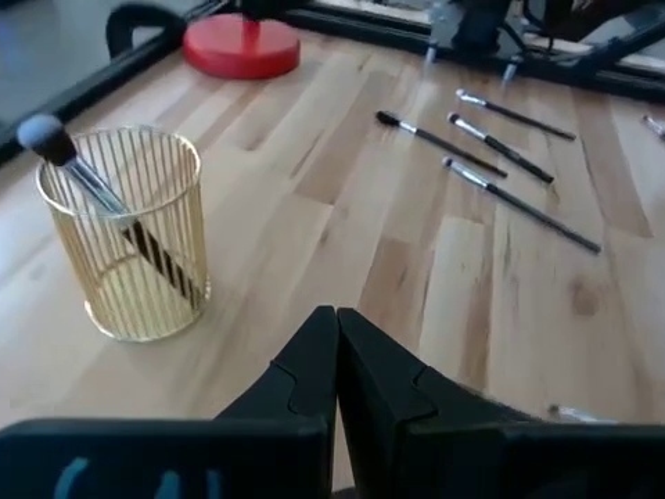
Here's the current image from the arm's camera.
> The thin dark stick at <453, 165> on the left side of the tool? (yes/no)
no
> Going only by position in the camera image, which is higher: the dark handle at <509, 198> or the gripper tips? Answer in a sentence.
The dark handle at <509, 198> is higher in the camera image.
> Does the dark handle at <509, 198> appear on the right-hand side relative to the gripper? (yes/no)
yes
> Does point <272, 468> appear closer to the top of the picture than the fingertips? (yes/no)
No.
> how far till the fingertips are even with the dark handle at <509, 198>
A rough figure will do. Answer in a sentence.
The along-axis distance from the fingertips to the dark handle at <509, 198> works out to 30 cm.
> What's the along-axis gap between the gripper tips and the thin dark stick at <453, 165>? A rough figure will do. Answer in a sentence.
Along where the gripper points, the separation between its tips and the thin dark stick at <453, 165> is 34 cm.
